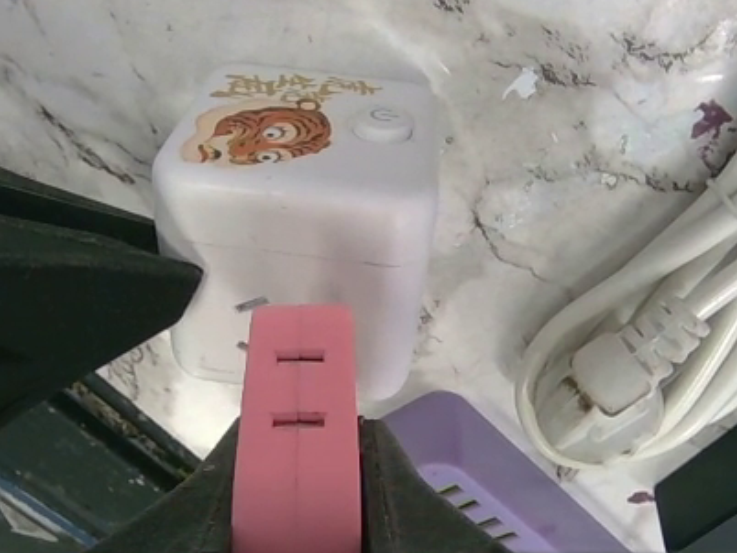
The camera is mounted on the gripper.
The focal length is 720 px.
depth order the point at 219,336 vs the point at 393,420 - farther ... The point at 393,420
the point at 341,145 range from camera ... 147 mm
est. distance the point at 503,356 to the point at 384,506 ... 146 mm
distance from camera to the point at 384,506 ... 91 mm
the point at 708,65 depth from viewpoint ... 170 mm
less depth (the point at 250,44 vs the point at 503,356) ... The point at 250,44
